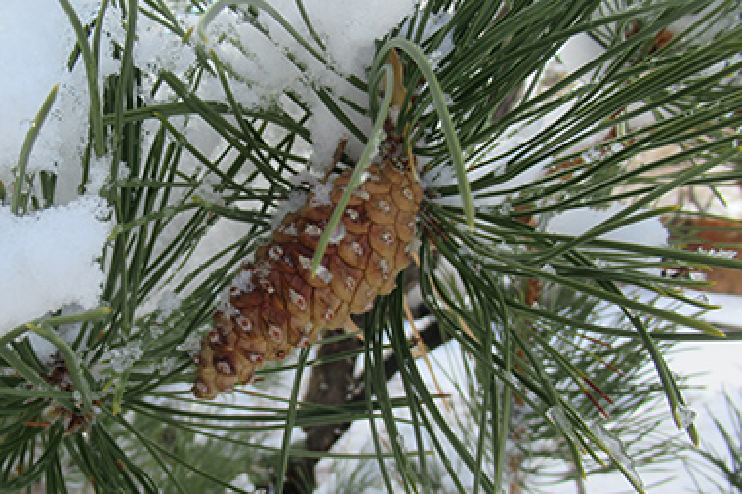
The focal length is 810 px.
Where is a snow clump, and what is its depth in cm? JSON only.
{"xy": [8, 264], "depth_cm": 16.7}
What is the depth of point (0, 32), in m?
0.182
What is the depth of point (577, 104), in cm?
20.5
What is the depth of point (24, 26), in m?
0.185
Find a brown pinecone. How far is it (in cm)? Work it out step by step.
Location: (321, 295)
Endpoints: (194, 389), (414, 176)
Span in pixels = √((414 − 194)² + (389 − 176)²) = 306 px
Real span ≈ 7.5 cm
Depth = focal length × real span ÷ span in pixels = 810 × 7.5 ÷ 306 = 19.9 cm
